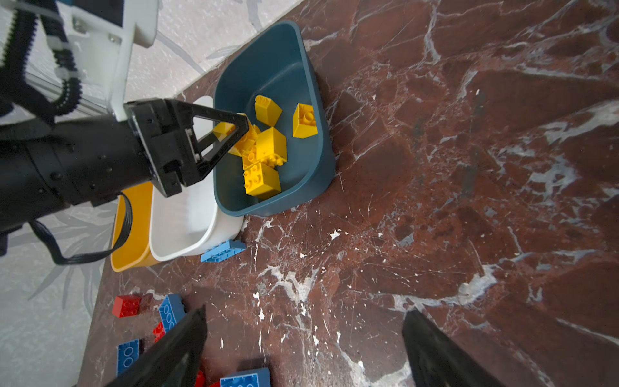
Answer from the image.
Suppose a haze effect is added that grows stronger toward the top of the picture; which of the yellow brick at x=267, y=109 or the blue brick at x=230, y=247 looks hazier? The yellow brick.
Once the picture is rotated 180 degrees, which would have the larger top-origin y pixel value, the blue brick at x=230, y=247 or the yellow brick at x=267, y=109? The yellow brick.
